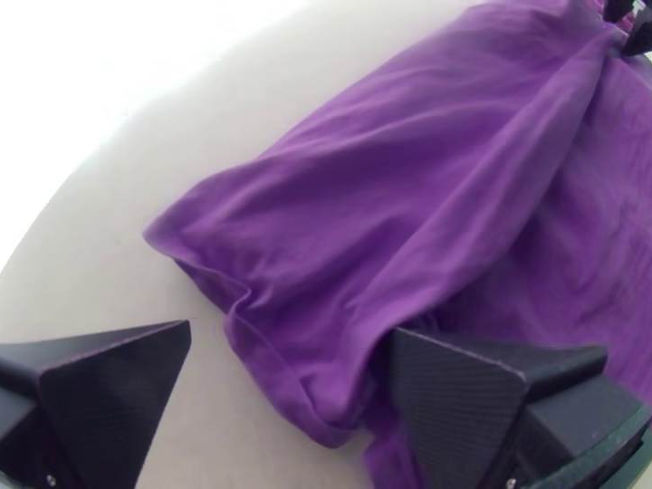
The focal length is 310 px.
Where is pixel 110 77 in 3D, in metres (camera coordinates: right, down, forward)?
(-0.263, -0.218, 0.286)

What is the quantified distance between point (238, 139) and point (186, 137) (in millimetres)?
50

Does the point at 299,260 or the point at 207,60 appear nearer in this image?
the point at 299,260

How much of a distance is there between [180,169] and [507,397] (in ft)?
0.77

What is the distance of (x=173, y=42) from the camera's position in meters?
0.30

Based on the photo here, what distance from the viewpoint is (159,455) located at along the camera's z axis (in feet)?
0.45

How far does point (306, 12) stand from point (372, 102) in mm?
208

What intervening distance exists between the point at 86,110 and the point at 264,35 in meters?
0.25

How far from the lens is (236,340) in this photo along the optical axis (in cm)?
13.1

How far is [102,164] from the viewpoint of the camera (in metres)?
0.24

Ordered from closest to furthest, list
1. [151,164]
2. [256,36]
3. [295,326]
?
[295,326] < [151,164] < [256,36]

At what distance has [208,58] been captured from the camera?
0.869 ft

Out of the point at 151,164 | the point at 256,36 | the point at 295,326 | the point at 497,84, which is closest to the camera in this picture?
the point at 295,326

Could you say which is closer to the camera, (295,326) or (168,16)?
(295,326)

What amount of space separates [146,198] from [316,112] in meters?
0.14

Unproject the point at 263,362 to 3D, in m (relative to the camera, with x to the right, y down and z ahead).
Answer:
(-0.027, 0.052, 0.129)

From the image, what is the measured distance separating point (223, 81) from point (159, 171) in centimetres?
10.3

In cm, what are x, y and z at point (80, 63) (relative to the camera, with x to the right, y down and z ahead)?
(-29.1, -23.1, 24.7)

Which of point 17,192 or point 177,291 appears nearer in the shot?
point 177,291

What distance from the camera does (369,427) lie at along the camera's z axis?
124mm

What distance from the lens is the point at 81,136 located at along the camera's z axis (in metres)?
0.27

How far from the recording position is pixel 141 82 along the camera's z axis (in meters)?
0.28

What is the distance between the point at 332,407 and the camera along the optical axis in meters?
0.11
